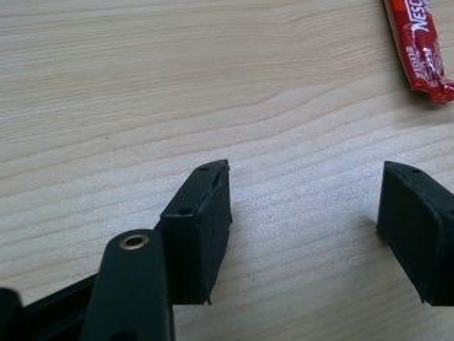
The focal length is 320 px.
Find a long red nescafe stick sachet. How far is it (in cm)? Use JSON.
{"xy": [409, 9], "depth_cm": 15.0}
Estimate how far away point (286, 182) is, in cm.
12.0
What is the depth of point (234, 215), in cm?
11.3
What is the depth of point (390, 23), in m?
0.158
